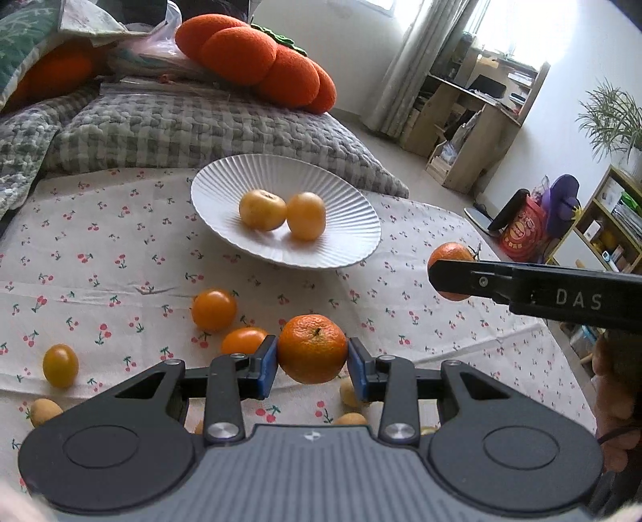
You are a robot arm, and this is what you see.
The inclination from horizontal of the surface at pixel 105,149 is 74°.
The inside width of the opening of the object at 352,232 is 196 mm.
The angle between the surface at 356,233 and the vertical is 60°.
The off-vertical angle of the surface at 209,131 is 54°.
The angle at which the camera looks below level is 39°.
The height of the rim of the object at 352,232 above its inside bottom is 34 mm.
